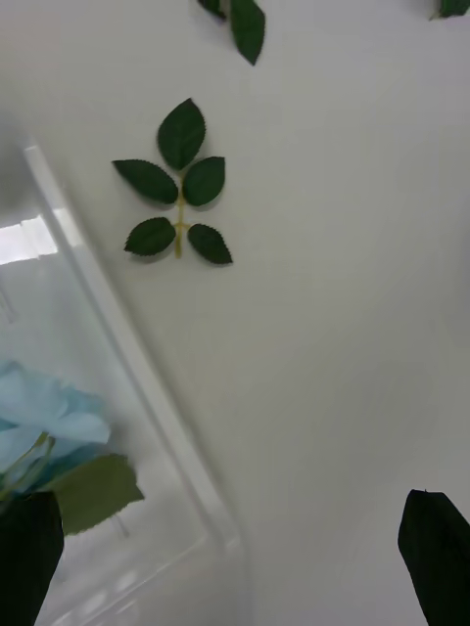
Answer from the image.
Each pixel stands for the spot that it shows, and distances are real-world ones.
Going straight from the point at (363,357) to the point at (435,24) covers 41 cm.
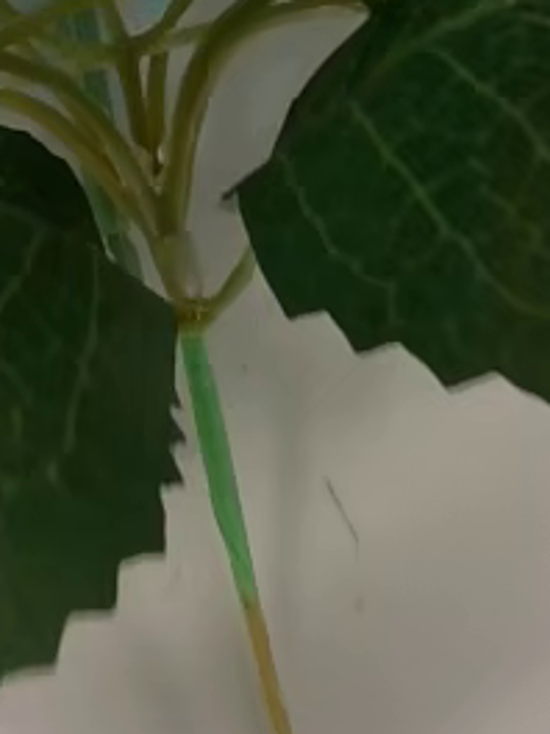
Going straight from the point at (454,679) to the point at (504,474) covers 3 cm.
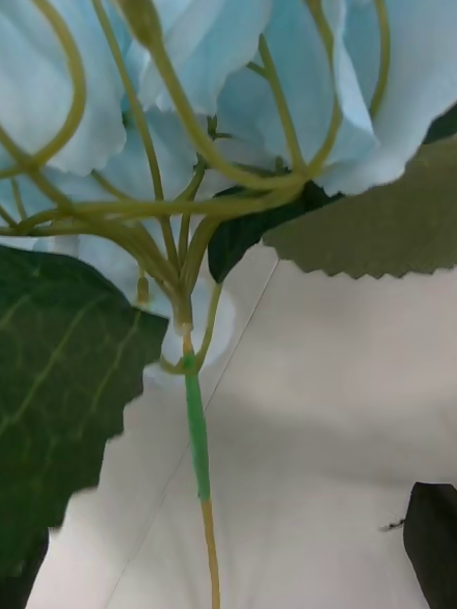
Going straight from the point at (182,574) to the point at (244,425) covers 7 cm.
